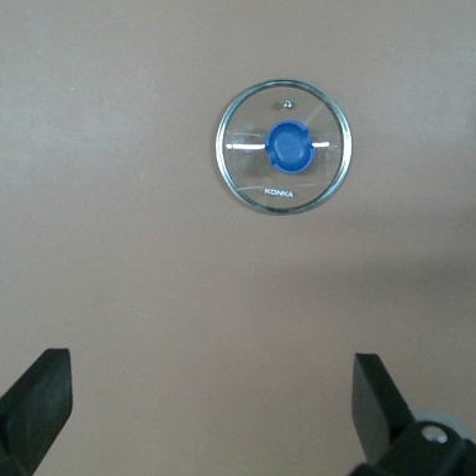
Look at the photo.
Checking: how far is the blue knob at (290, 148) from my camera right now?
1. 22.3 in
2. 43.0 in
1. 22.3 in
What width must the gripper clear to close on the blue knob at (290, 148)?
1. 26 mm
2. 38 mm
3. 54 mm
3. 54 mm
